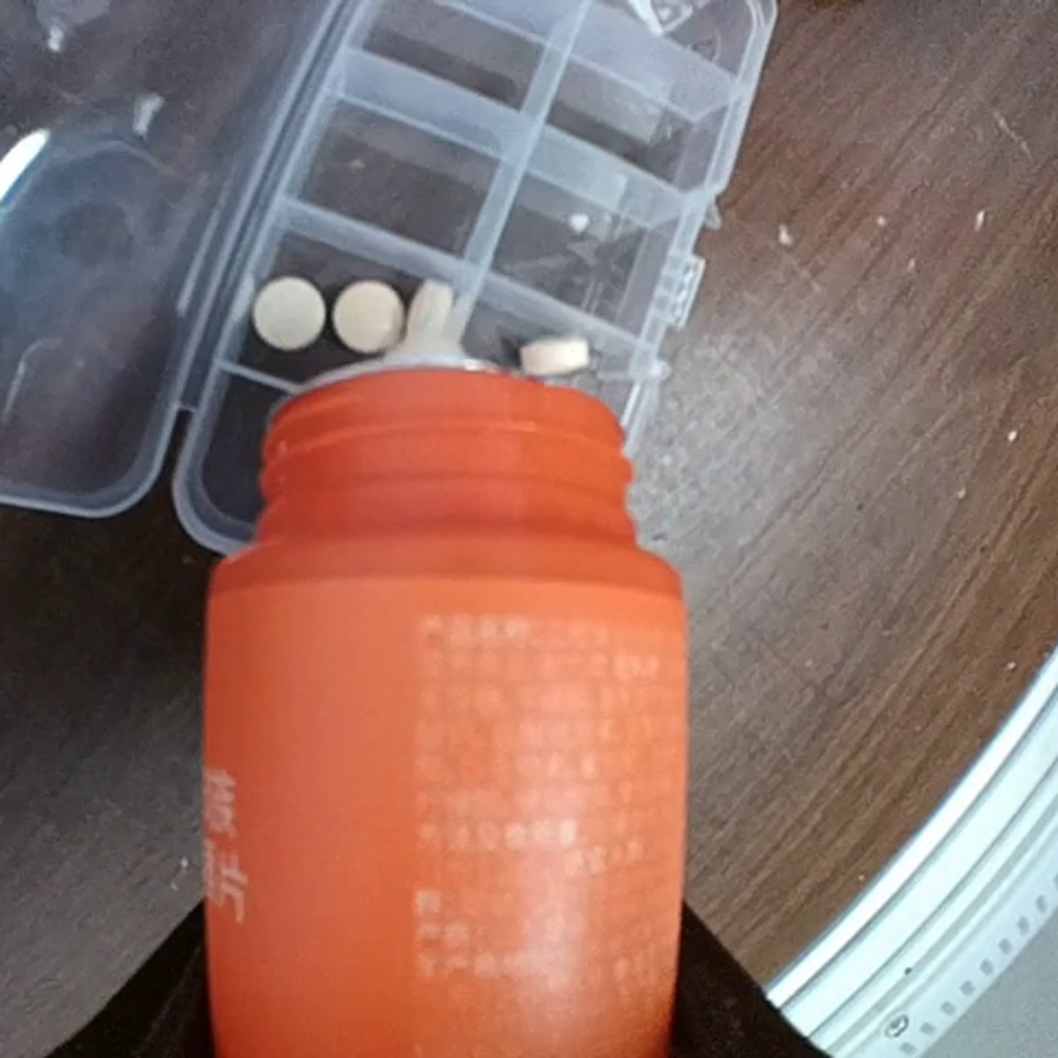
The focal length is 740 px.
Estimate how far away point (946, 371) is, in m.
0.139
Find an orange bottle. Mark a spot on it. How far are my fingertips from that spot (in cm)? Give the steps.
Where the fingertips would meet: at (439, 937), depth ≈ 9.3 cm
Orange bottle: at (444, 814), depth ≈ 5.5 cm
Ahead = object depth - fingertip depth = 5.5 - 9.3 = -3.8 cm
Right of the fingertips ≈ 0.0 cm
Down from the fingertips ≈ -3.3 cm
Distance = sqrt(ahead^2 + right^2 + down^2) = sqrt((-3.8)^2 + 0.0^2 + (-3.3)^2) = 5.0 cm
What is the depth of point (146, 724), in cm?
12.8
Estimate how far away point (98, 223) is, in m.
0.106
